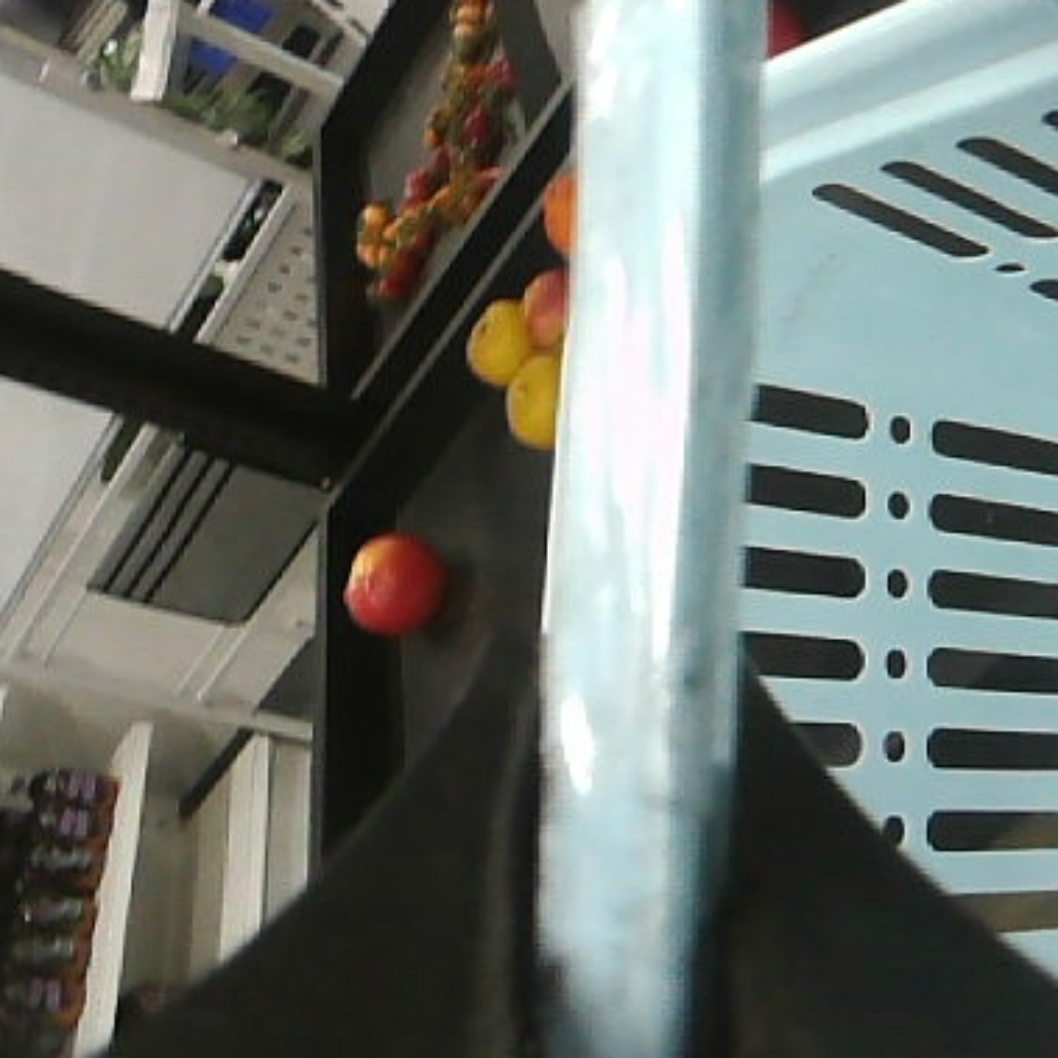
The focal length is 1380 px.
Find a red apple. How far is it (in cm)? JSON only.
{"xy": [395, 593], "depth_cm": 124.1}
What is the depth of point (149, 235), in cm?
199.1
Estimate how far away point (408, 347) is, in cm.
145.2
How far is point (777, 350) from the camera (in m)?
0.31
